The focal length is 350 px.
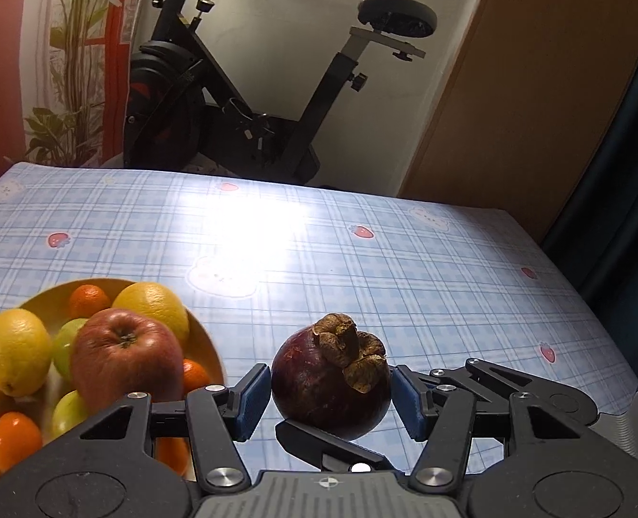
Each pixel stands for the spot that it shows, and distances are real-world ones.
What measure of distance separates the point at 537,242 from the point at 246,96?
110.6 centimetres

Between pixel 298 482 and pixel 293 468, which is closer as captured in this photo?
pixel 298 482

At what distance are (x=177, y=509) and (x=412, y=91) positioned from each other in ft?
4.236

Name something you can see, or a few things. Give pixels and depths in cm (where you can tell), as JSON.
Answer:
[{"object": "dark purple mangosteen", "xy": [332, 385], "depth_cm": 13.1}, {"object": "red apple", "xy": [125, 361], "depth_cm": 13.8}, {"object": "exercise bike", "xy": [227, 91]}, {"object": "counter", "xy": [456, 271], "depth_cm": 42.0}]

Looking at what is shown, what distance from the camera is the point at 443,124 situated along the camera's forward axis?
584mm

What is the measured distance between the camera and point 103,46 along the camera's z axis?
0.724m

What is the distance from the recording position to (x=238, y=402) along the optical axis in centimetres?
9.9

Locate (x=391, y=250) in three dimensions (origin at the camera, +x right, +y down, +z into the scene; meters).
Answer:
(0.086, -0.010, 0.420)

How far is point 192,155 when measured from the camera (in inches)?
44.08

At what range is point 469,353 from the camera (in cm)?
31.9

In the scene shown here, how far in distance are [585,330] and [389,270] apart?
0.314m

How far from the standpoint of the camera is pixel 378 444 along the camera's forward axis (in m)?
0.229

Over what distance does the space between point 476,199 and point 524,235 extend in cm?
12.0

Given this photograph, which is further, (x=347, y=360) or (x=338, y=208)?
(x=338, y=208)

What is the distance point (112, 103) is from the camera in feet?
2.872

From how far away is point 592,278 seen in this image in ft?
1.774

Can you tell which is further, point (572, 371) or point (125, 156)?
point (125, 156)

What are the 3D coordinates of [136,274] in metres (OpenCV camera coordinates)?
(-0.167, 0.012, 0.298)
